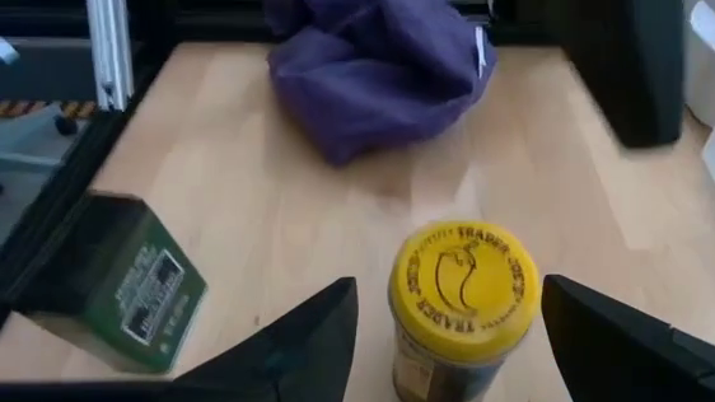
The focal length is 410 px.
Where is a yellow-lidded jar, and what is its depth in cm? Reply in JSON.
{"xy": [465, 279], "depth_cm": 13.4}
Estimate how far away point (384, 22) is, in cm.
30.7
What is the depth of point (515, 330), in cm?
12.6
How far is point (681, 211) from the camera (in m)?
0.30
